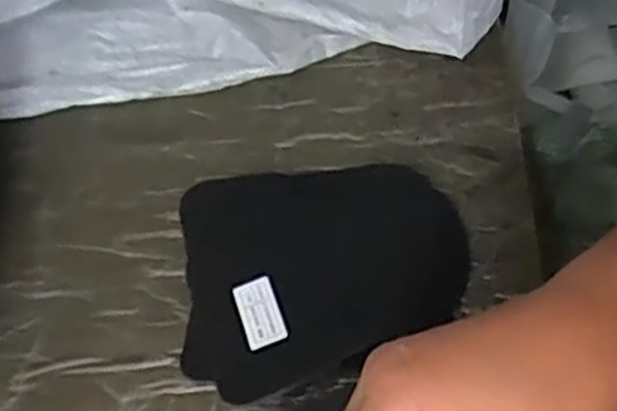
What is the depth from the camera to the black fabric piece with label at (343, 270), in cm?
45.2
